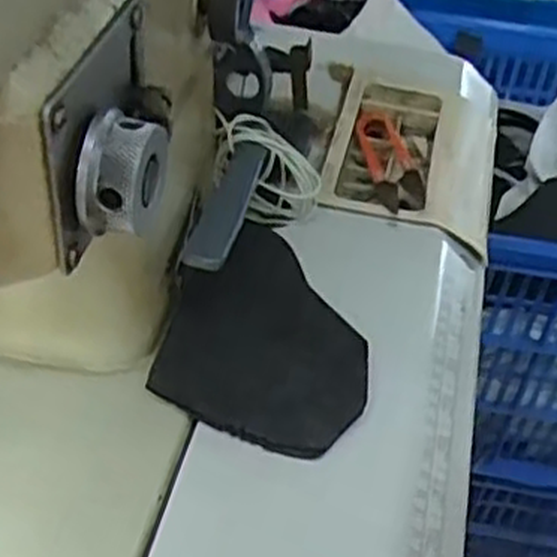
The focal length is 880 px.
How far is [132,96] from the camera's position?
0.31 metres

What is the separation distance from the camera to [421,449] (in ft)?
1.26

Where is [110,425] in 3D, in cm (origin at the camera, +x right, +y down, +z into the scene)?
(-7.2, 6.3, 37.2)

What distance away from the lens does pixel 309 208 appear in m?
0.48

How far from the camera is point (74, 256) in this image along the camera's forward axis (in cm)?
27.6

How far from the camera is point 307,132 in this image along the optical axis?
543 mm

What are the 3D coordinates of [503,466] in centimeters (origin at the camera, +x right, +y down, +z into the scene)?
(22.8, 19.0, 88.5)

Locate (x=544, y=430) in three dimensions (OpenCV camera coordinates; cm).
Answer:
(25.6, 14.7, 84.5)

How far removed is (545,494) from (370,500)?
23.75 inches

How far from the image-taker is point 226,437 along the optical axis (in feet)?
1.22

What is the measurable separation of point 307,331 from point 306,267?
0.06 metres

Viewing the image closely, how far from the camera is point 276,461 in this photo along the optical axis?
0.37m

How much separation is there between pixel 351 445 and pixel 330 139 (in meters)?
0.23

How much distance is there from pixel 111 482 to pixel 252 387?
73 millimetres

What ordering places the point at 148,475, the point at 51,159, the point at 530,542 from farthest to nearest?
the point at 530,542
the point at 148,475
the point at 51,159

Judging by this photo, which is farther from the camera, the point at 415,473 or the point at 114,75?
the point at 415,473

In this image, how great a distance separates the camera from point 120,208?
0.27m

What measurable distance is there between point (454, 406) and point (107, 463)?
0.16m

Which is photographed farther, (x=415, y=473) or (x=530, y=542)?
(x=530, y=542)

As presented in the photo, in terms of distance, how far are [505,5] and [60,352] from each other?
102.0cm

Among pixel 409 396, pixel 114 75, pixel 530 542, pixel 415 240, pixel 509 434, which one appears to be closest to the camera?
pixel 114 75

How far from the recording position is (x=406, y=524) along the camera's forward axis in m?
0.35

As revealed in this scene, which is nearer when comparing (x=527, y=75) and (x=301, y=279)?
(x=301, y=279)
